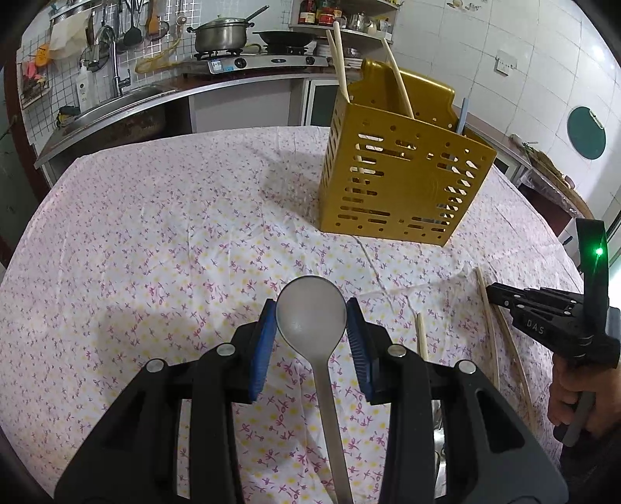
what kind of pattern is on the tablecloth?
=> small floral print
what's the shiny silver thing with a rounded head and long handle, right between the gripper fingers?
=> a metal spoon
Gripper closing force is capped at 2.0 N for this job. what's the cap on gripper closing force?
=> The closing force is capped at 2.0 N.
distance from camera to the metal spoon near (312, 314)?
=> 118 mm
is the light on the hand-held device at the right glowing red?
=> No, that light is glowing green.
